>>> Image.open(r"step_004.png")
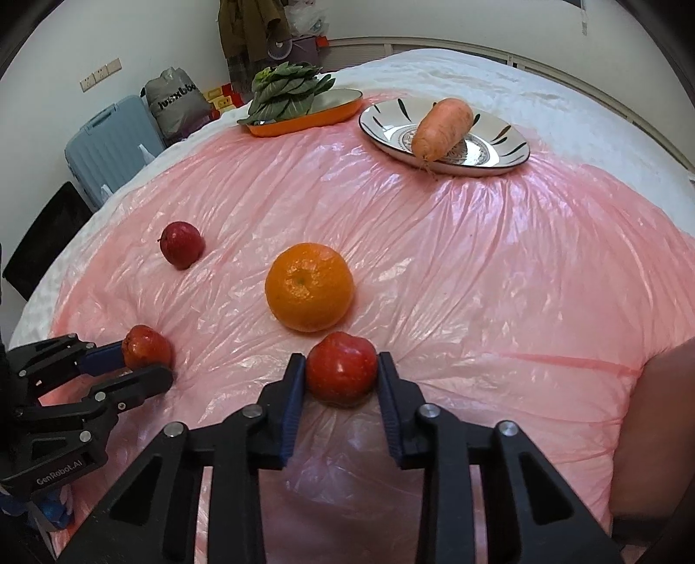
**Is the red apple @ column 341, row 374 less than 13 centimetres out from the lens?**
yes

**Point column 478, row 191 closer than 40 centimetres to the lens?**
yes

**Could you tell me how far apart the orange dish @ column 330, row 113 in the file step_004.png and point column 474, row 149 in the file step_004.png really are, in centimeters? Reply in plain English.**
The vector from the orange dish @ column 330, row 113 in the file step_004.png to point column 474, row 149 in the file step_004.png has a length of 16.9 centimetres.

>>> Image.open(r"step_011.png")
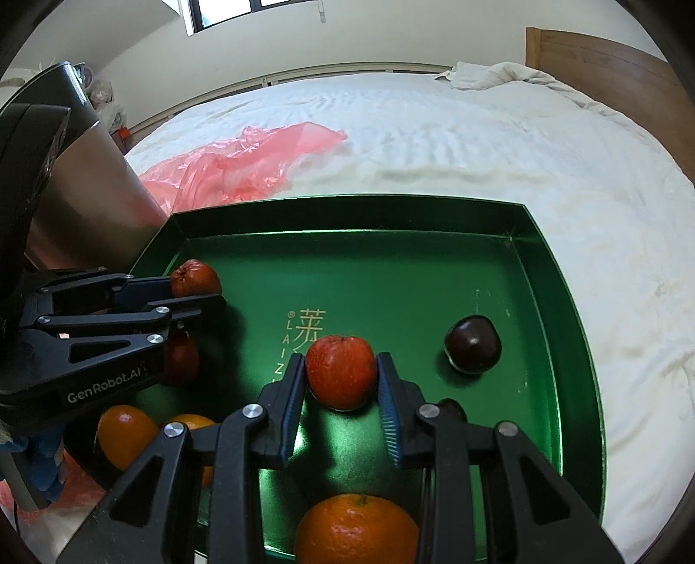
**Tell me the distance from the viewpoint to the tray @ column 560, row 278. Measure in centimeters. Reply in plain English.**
The depth of the tray @ column 560, row 278 is 11.4 centimetres.

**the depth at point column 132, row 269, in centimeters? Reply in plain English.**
Point column 132, row 269 lies at roughly 16.3 centimetres from the camera.

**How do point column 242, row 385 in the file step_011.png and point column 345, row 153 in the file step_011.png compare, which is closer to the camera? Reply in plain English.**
Between point column 242, row 385 in the file step_011.png and point column 345, row 153 in the file step_011.png, the one more in the foreground is point column 242, row 385 in the file step_011.png.

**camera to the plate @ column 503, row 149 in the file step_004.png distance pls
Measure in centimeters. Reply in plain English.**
The estimated depth of the plate @ column 503, row 149 in the file step_004.png from the camera is 21.8 centimetres.

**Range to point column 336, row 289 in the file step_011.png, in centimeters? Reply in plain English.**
From where the picture was taken, point column 336, row 289 in the file step_011.png is about 16.5 centimetres away.

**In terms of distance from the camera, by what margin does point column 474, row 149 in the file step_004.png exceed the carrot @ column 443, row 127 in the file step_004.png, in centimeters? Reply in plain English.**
The extra depth of point column 474, row 149 in the file step_004.png over the carrot @ column 443, row 127 in the file step_004.png is 3.2 centimetres.

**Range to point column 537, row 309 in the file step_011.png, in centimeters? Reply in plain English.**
Point column 537, row 309 in the file step_011.png appears at a camera distance of 13.6 centimetres.

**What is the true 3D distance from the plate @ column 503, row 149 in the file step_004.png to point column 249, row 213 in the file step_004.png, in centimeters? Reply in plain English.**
Measured point to point, the plate @ column 503, row 149 in the file step_004.png and point column 249, row 213 in the file step_004.png are 26.2 centimetres apart.

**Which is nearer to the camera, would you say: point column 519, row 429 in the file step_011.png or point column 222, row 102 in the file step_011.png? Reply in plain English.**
Comparing point column 519, row 429 in the file step_011.png with point column 222, row 102 in the file step_011.png, the nearer to the camera is point column 519, row 429 in the file step_011.png.

